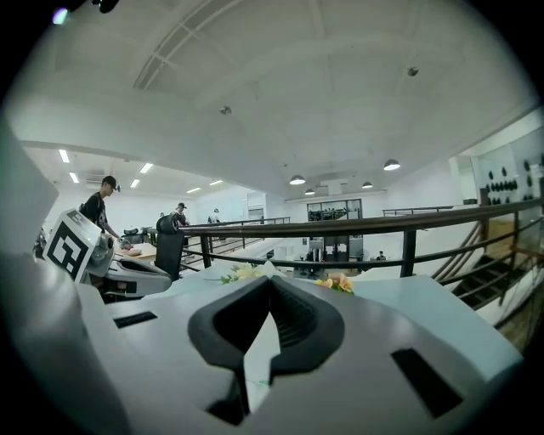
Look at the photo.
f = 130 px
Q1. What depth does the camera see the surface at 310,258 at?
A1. about 663.1 cm

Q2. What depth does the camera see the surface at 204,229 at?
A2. about 95.8 cm

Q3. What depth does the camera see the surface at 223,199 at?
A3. about 600.6 cm

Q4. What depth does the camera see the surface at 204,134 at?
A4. about 245.0 cm

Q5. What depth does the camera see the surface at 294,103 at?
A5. about 223.6 cm

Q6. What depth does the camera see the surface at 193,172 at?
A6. about 260.5 cm

